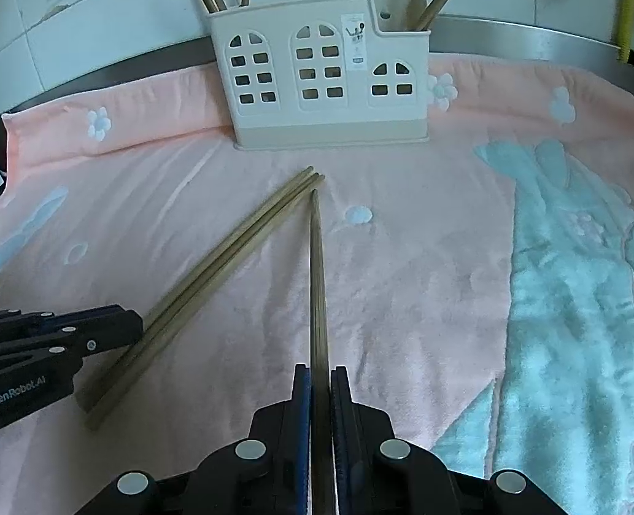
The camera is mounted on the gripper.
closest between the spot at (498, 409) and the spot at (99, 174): The spot at (498, 409).
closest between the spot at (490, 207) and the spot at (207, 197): The spot at (490, 207).
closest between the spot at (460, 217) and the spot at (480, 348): The spot at (480, 348).
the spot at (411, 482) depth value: 0.063 m.
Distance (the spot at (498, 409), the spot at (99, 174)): 0.446 m.
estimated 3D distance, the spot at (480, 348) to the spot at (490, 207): 0.126 m.
